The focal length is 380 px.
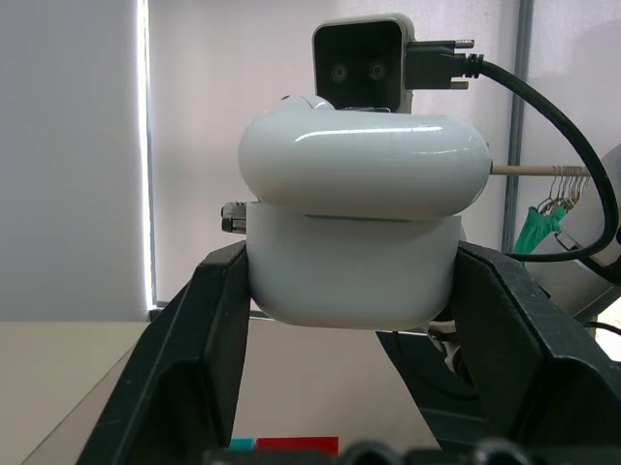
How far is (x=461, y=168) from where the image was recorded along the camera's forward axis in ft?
0.230

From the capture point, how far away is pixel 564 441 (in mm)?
63

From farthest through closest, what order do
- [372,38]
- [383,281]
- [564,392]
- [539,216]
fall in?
[539,216] > [372,38] > [383,281] > [564,392]

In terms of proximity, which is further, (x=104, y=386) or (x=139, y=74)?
(x=139, y=74)

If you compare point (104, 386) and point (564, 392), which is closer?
point (564, 392)

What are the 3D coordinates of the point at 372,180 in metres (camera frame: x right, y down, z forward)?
(0.011, -0.010, 0.071)

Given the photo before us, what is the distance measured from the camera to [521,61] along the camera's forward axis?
0.875m

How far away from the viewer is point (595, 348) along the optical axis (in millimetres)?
60

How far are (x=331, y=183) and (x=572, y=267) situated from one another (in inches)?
11.30

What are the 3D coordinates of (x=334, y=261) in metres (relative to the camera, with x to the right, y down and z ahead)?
(0.005, 0.006, 0.087)

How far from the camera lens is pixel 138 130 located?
91.0 centimetres

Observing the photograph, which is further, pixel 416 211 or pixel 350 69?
pixel 350 69

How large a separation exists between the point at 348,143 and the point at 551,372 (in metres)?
0.051

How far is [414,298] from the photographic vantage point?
0.088 meters

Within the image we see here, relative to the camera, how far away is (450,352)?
0.341 m

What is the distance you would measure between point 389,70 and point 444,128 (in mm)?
111

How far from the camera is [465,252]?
0.294 feet

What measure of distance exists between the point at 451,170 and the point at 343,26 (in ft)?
0.442

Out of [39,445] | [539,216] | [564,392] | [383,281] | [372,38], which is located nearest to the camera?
[564,392]

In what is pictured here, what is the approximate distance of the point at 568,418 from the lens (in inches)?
2.46

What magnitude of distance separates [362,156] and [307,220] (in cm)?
2.1

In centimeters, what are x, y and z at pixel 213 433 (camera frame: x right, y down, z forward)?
(-1.7, 3.6, 6.8)

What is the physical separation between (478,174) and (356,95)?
0.122 metres
